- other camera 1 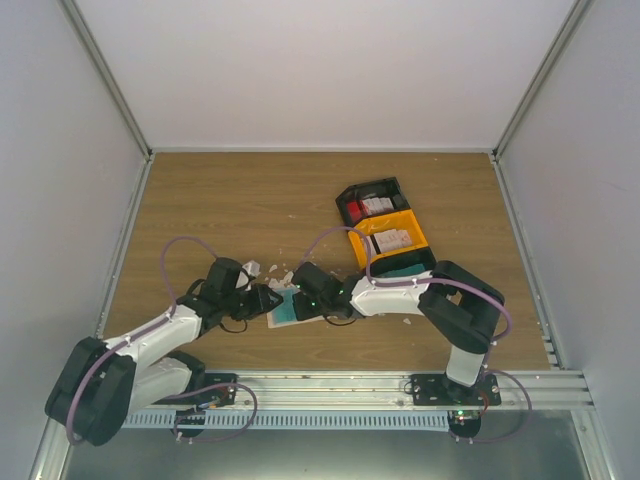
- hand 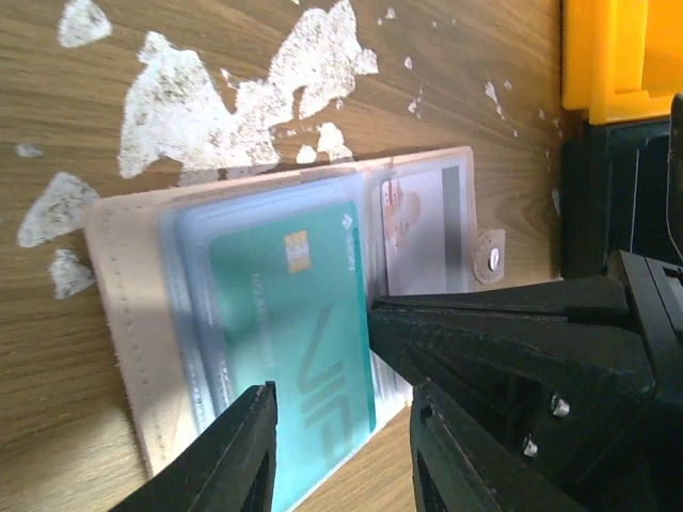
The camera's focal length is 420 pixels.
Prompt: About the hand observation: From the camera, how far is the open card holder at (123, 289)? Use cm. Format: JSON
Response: {"value_cm": 9.2}

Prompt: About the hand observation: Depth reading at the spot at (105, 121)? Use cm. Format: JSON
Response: {"value_cm": 8.9}

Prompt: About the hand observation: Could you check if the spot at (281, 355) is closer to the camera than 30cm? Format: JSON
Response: {"value": true}

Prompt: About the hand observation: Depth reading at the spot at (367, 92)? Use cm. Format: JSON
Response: {"value_cm": 14.5}

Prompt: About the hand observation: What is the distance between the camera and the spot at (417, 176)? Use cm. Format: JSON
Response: {"value_cm": 16.0}

